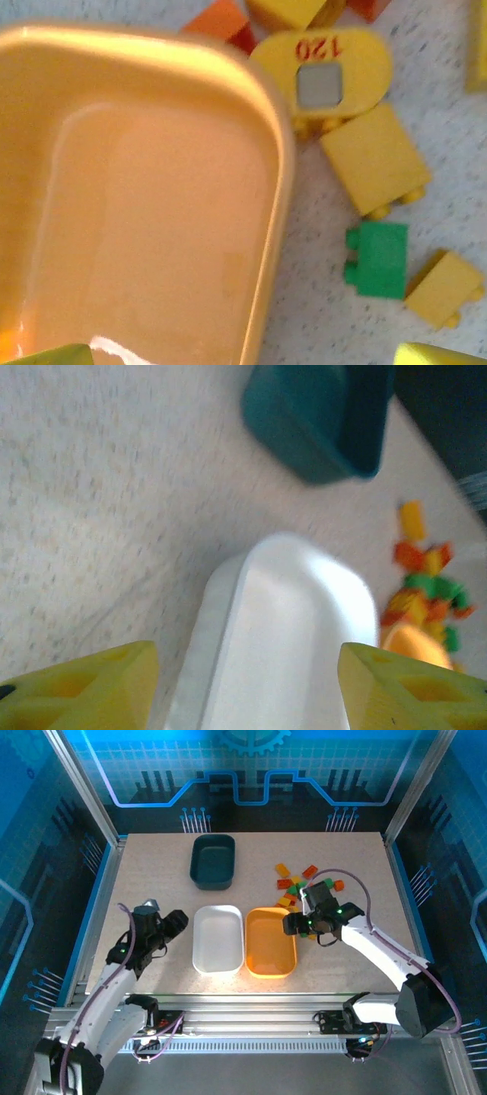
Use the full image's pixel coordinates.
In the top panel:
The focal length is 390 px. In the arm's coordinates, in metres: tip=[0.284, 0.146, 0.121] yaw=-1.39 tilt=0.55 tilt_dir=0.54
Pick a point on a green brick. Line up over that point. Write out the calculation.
Green brick: at (377, 259)
Where the gripper would land: (286, 295)
Gap right in the image: about 0.041 m
Gap up in the image: about 0.021 m
Image right, in the arm's axes = (cos(yaw), sin(yaw)) = (cos(-1.39), sin(-1.39)) = (0.180, -0.984)
Image up, in the arm's axes = (-sin(yaw), cos(yaw)) = (0.984, 0.180)
Move = gap right * image right + gap up * image up = 0.041 * (0.180, -0.984) + 0.021 * (0.984, 0.180) = (0.028, -0.037) m
Goal = tip + move = (0.284, 0.146) + (0.028, -0.037) = (0.312, 0.109) m
Length of the move = sqrt(0.028^2 + (-0.037)^2) = 0.046 m
Lined up to begin with (within 0.02 m)? 0.046 >= 0.02, so no
